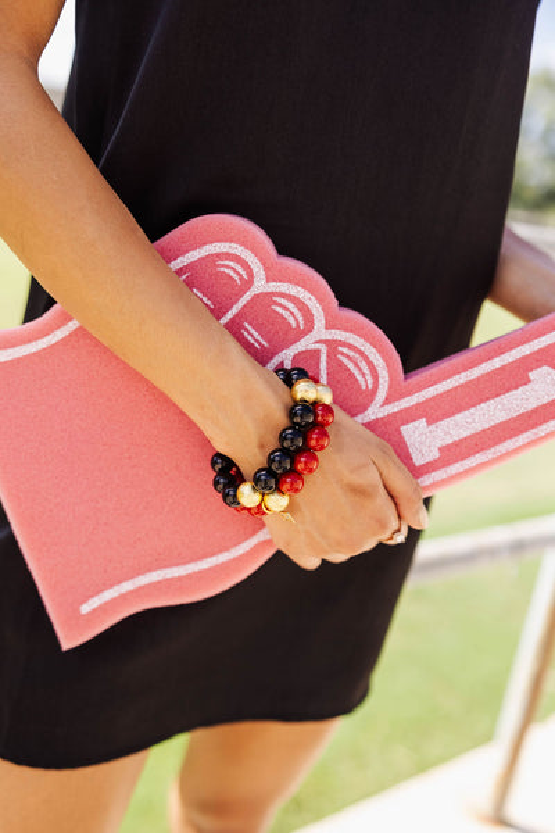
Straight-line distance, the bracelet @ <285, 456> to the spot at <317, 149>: 0.184 meters.
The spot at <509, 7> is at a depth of 0.699 meters.
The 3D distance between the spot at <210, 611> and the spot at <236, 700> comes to 0.087 meters.
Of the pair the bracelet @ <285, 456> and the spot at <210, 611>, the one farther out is the spot at <210, 611>.
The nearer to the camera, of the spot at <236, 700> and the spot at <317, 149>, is the spot at <317, 149>.
